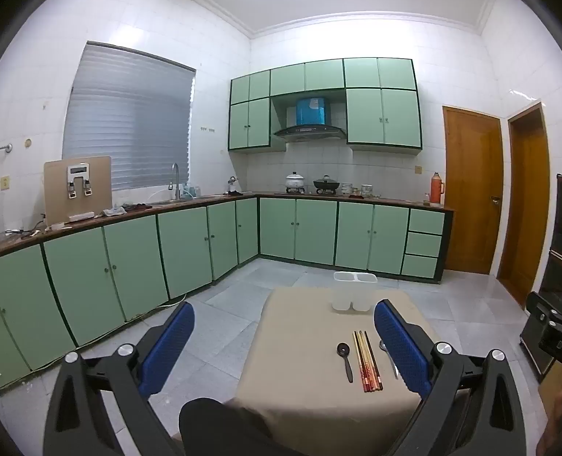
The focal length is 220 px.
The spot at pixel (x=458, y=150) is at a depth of 1.92 m.
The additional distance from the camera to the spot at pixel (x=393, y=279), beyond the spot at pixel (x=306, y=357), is 1.55 m.
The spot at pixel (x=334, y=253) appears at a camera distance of 2.34 m.
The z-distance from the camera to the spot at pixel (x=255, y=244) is 2.66 m.
